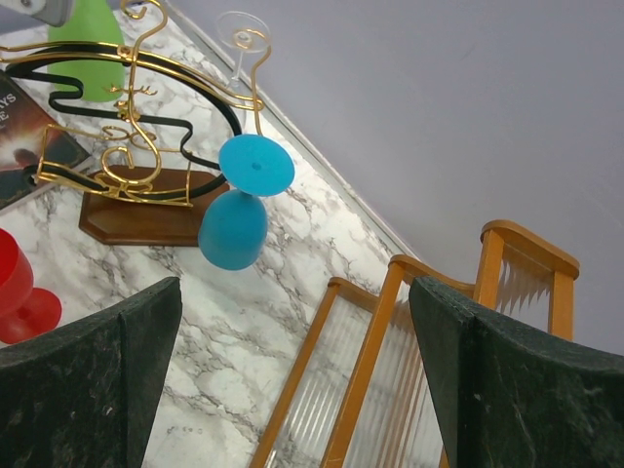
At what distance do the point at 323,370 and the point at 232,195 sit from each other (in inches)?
11.87

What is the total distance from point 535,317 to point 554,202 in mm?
211

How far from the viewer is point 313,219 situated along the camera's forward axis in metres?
0.689

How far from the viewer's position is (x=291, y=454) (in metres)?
0.505

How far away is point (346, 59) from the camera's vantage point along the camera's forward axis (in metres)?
0.618

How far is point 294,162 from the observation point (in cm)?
73.9

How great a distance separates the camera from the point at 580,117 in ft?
1.437

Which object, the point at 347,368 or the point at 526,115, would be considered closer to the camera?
the point at 526,115

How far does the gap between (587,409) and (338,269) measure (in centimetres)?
60.3

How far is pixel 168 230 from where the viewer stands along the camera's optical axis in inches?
22.84

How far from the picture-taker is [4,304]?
14.33 inches

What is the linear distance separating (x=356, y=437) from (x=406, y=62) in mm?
540

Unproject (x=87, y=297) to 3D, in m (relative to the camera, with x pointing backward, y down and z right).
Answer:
(-0.515, 0.084, -0.307)

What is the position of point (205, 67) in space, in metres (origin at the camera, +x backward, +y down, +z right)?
(-0.780, -0.343, -0.222)

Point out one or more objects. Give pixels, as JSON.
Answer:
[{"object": "clear glass", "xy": [244, 35]}]

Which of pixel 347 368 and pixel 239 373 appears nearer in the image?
pixel 239 373

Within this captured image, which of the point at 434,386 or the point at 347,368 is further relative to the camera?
the point at 347,368

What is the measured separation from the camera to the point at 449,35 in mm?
491
